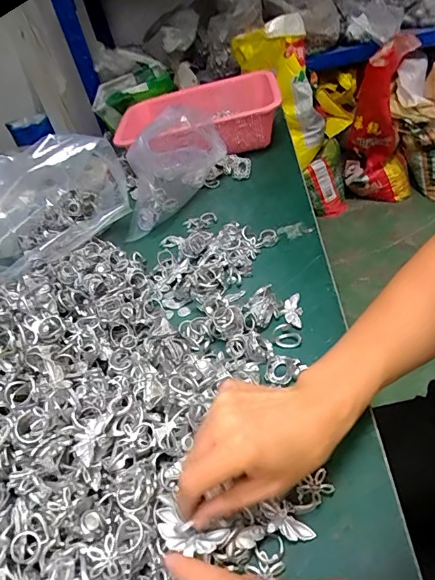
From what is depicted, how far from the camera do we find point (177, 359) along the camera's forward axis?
1.395 feet

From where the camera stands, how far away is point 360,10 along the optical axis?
174.2cm

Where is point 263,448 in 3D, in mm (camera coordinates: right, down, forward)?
(27, 95, 255)

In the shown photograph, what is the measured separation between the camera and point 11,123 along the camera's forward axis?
6.195 ft

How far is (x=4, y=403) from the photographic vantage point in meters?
0.374

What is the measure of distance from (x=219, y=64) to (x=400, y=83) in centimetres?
75.4

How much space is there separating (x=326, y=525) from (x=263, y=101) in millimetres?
832

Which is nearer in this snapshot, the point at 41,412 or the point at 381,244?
the point at 41,412

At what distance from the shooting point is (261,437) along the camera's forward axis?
0.258 metres

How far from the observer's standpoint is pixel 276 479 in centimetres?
26.3

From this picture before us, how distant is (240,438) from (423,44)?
2006 millimetres

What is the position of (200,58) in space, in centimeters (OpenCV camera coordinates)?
(-7.9, -105.8, 194.1)

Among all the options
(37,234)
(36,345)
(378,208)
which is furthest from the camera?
(378,208)

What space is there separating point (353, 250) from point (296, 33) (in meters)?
0.851

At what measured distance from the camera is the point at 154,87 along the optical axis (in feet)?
5.912

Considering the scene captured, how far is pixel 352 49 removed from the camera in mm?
1796

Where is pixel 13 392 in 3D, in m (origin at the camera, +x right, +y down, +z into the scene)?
(-0.179, 0.090, 0.373)

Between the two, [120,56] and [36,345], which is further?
[120,56]

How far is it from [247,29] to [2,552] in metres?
1.794

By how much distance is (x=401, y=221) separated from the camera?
1749 mm

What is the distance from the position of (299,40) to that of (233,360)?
1591mm

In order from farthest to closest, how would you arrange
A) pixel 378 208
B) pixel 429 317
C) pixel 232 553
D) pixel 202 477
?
pixel 378 208 → pixel 429 317 → pixel 232 553 → pixel 202 477

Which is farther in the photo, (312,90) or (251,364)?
(312,90)
